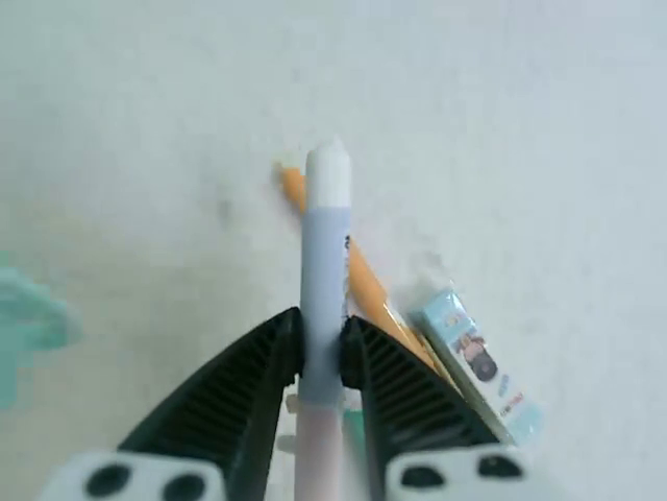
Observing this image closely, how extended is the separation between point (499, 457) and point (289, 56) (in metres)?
0.168

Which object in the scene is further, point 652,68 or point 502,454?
point 652,68

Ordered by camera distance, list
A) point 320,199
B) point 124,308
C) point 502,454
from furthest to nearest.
1. point 124,308
2. point 320,199
3. point 502,454

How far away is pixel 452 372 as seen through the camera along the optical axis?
0.171 metres

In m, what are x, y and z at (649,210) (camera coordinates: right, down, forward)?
(0.123, -0.016, 0.189)

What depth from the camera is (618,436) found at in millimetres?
170

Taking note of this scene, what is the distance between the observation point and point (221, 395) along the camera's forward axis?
0.093 meters

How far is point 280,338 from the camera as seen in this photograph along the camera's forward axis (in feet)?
0.372

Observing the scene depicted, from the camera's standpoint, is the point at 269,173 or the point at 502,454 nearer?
the point at 502,454

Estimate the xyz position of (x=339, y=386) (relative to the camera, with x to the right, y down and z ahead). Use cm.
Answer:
(-0.1, 3.8, 13.0)

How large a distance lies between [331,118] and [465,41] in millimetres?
67

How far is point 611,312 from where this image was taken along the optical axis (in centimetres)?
18.0

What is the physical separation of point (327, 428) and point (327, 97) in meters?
0.126

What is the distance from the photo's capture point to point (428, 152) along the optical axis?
7.41 inches

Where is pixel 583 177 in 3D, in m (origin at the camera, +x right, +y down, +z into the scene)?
(0.097, -0.029, 0.190)

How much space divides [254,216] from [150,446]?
4.30 inches

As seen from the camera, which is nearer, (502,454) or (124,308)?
(502,454)

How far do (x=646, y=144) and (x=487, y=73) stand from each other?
0.072 m

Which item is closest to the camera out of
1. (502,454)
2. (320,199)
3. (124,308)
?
(502,454)

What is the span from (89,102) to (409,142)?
12.5cm

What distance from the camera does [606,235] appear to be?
0.610 feet

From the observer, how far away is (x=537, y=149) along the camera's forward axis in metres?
0.191

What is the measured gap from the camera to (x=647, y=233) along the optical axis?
0.614 ft
